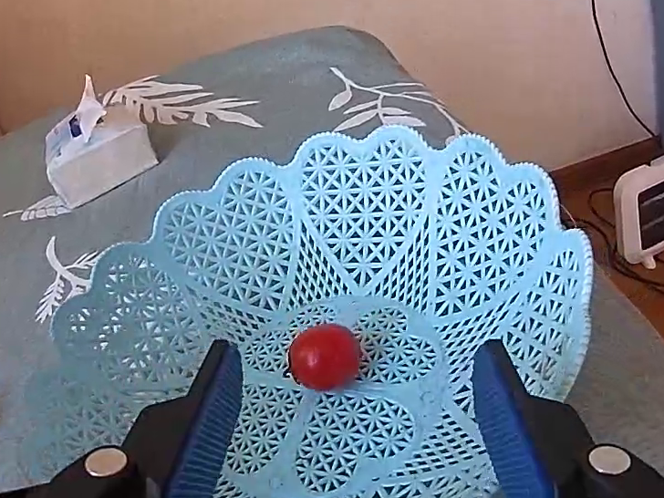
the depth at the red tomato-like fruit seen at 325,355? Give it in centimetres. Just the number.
20.6
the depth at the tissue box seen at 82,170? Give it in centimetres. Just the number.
43.4
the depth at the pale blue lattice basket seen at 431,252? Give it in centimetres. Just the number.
24.3
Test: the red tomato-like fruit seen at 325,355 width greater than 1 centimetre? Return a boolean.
true
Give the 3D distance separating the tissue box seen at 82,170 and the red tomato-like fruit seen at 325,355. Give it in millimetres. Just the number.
327
